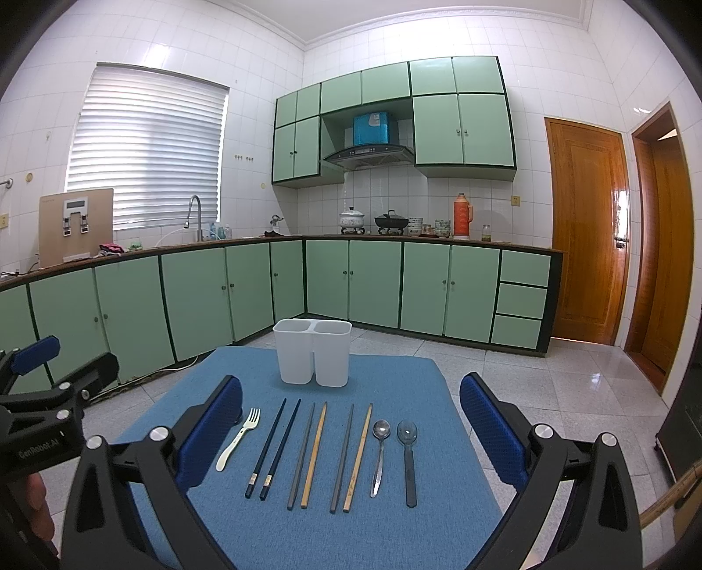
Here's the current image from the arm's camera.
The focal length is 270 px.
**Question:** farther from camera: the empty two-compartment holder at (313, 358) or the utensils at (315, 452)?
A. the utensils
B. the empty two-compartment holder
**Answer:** B.

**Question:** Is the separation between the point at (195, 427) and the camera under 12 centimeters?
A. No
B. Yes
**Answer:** B.

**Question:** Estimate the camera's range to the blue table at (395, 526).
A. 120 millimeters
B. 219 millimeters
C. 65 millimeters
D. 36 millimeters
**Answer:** B.

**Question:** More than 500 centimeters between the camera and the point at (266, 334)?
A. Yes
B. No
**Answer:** B.

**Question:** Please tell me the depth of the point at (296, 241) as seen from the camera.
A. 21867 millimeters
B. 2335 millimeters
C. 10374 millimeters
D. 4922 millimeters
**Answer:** B.

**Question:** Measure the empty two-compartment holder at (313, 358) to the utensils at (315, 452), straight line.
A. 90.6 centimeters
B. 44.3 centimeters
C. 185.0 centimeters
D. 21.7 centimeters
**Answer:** D.

